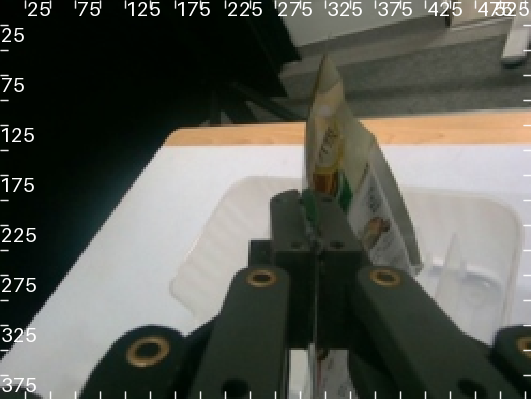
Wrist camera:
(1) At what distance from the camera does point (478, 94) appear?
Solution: roughly 124.9 centimeters
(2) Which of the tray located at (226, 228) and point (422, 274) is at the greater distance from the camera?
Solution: the tray located at (226, 228)
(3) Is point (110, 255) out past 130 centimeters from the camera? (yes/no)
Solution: no
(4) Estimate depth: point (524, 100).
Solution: roughly 114.1 centimeters
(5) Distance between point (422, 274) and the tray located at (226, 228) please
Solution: roughly 17.4 centimeters
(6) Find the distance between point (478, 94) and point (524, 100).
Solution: roughly 14.8 centimeters
